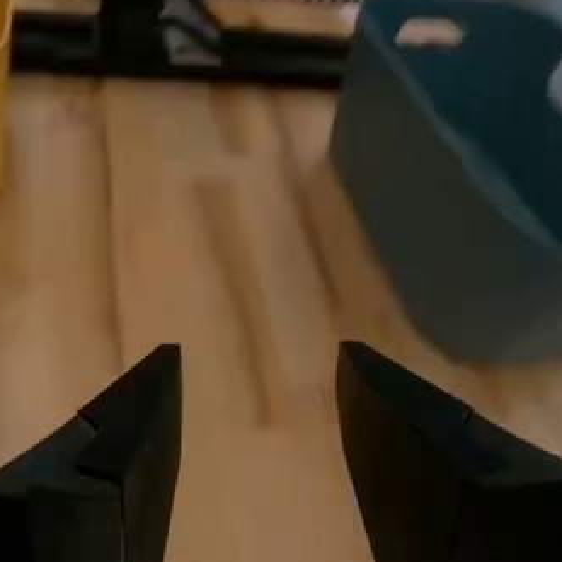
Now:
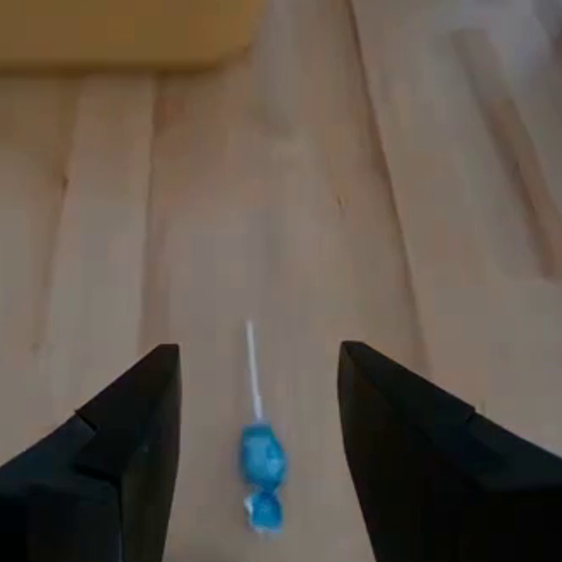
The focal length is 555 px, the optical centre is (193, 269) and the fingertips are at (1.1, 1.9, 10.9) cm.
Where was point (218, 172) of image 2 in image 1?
out of view
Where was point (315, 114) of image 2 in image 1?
[56, 266]
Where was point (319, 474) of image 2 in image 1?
out of view
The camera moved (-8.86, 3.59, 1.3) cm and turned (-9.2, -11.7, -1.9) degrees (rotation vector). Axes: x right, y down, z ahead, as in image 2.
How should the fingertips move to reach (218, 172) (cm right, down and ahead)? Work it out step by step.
Match in image 1: out of view, so can't triangulate
Depth ~ 31.8 cm
Right of the camera = (x - centre x) * depth / focal length = (218 - 193) * 31.8 / 555 = 1.4 cm
Down from the camera = (y - centre y) * depth / focal length = (172 - 269) * 31.8 / 555 = -5.6 cm
Offset = (right, down, depth) - fingertips = (1.4, -5.6, 31.8) - (1.1, 1.9, 10.9) = (0.3, -7.5, 20.9) cm
Between the fingers? no
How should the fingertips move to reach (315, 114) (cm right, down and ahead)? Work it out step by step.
Match in image 1: (56, 266)
Lens distortion: small
Corrected for the turn = (56, 266) rotated by (9.2, 11.7, 1.9) degrees = (173, 174)
Shift in x = 173 - 315 = -142 px
Pixels from centre = 173 - 193 = -20 px
Depth = (focal length * move right - pixels from centre * move ahead) / shift = (555 * (-8.86) - (-20) * 1.3) / (-142) = (-4917.3 - (-26)) / (-142) = -4891.3 / (-142) = 34.4 cm
Right of the camera = (x - centre x) * depth / focal length = (315 - 193) * 34.4 / 555 = 7.6 cm
Down from the camera = (y - centre y) * depth / focal length = (114 - 269) * 34.4 / 555 = -9.6 cm
Offset = (right, down, depth) - fingertips = (7.6, -9.6, 34.4) - (1.1, 1.9, 10.9) = (6.5, -11.5, 23.5) cm
Between the fingers? no
